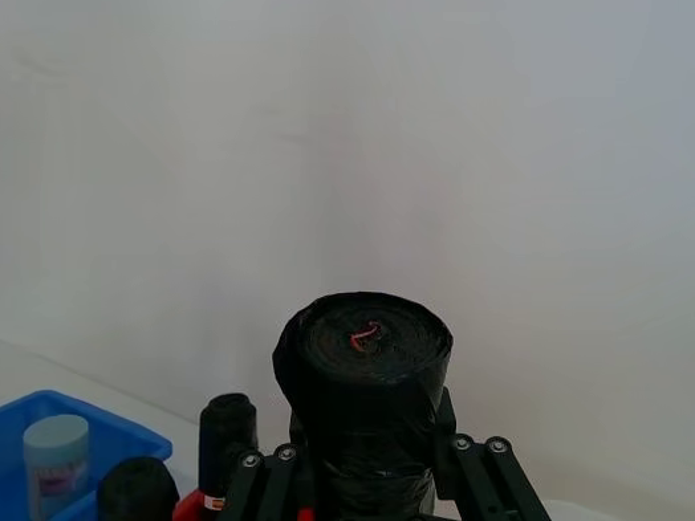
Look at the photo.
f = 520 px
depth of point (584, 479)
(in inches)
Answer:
~17.1 in
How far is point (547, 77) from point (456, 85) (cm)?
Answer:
~6.8 cm
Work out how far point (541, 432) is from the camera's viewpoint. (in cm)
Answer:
~44.3 cm
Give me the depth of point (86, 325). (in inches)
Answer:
~27.0 in
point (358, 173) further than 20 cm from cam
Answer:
Yes
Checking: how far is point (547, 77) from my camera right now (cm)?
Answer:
~37.5 cm
